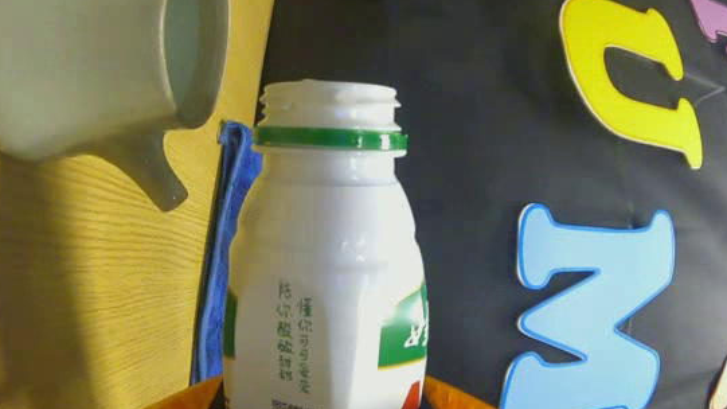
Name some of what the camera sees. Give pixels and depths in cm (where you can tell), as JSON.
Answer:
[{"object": "blue cloth", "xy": [226, 269]}, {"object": "white water bottle", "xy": [327, 296]}, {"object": "pale teapot", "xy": [85, 41], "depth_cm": 7.2}]

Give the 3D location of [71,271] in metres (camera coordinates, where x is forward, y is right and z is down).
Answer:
(0.164, -0.135, 0.037)

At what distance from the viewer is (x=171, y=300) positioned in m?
0.290

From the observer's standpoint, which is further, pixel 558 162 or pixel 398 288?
pixel 558 162

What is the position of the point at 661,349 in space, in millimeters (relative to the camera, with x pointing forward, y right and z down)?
(531, 494, 262)

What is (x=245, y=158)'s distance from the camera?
1.287 ft

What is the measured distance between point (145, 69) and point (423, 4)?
564 millimetres

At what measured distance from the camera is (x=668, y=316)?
0.537 meters

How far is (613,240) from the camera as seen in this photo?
0.525 meters

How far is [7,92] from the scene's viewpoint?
76mm

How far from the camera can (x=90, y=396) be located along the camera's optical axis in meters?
0.170

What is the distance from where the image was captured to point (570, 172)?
0.530 meters

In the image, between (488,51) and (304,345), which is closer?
(304,345)

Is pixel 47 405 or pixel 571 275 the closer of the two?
pixel 47 405

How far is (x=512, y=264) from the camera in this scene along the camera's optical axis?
517 millimetres

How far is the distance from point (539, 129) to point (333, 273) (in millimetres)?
524

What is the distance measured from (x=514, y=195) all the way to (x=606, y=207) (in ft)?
0.492

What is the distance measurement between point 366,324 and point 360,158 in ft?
0.133
